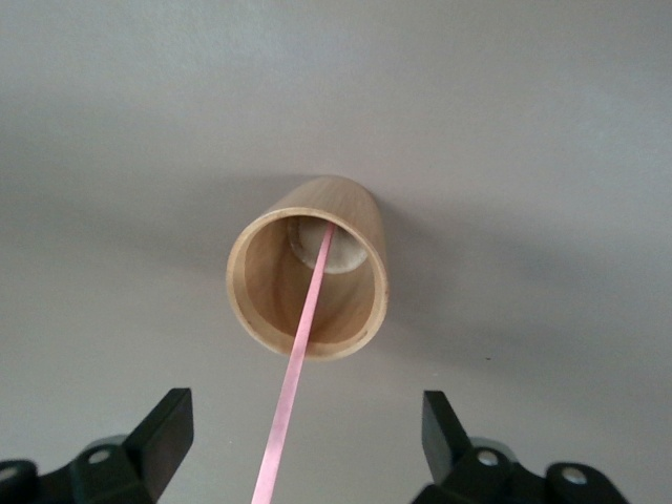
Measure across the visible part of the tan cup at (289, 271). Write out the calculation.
Physical size ≈ 8.0 cm
Opposite edges: (227, 277), (385, 262)
Size in pixels = √((385 - 227)² + (277 - 262)²) = 159 px
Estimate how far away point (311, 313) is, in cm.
22.8
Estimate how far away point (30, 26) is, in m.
0.291
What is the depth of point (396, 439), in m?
0.384
